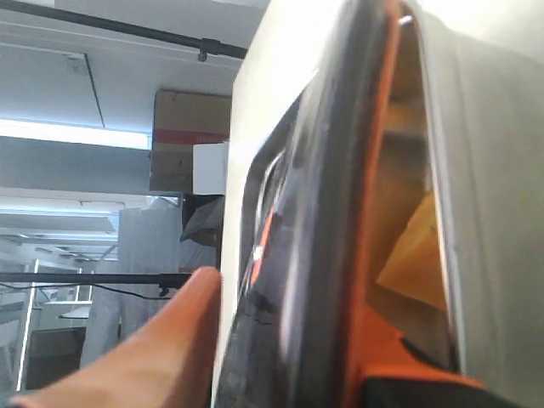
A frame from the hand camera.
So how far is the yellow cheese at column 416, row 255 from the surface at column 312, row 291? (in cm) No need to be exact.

Looks like 8 cm.

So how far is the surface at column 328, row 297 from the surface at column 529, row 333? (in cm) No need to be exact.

Looks like 6 cm.

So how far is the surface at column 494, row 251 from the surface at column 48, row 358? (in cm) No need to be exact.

Looks like 269 cm.

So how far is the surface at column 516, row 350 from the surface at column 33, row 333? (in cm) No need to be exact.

Looks like 272 cm.

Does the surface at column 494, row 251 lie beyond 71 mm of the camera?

yes

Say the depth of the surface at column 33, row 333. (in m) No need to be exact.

2.32 m.

